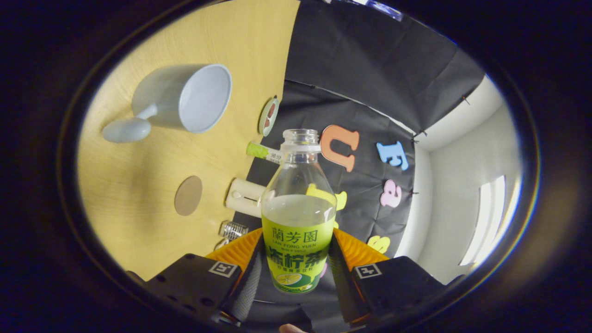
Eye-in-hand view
Please identify which of point (410, 164) and point (392, 238) is nearest the camera.
Point (392, 238)

Point (312, 89) or point (290, 160): which one is nearer the camera?
Point (290, 160)

I'm trying to tell which is farther from the camera, point (271, 78) or point (368, 78).
Point (368, 78)

How far into the scene is point (257, 174), counting from the camera? A rough figure will do.
~0.82 meters

How far apart are point (410, 164) and point (312, 89) in real space, point to point? A rough figure will do.
~1.18 meters

Find the distance between point (271, 78) and point (290, 160). A rough figure will do.
~0.63 meters

